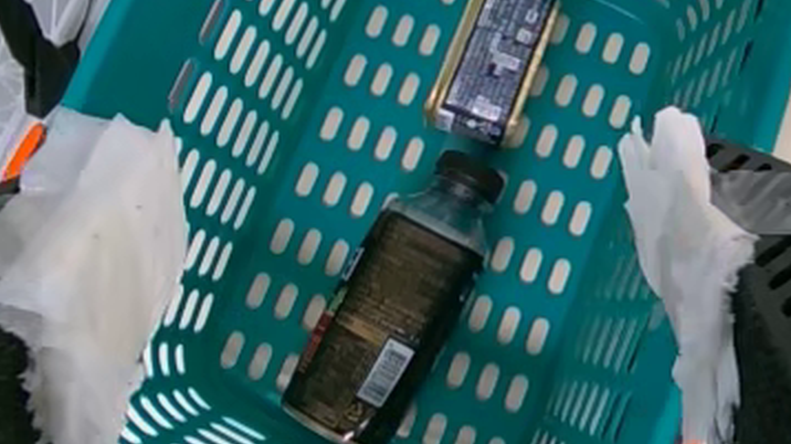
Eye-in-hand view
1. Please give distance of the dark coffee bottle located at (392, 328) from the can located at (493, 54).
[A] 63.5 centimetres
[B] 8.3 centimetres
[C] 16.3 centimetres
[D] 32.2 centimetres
C
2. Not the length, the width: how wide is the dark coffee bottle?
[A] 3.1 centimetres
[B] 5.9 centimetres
B
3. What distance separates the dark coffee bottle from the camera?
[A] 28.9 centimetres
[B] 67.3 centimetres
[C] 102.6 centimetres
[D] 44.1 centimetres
D
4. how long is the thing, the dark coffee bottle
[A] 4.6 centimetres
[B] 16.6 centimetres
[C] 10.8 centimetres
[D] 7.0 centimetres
B
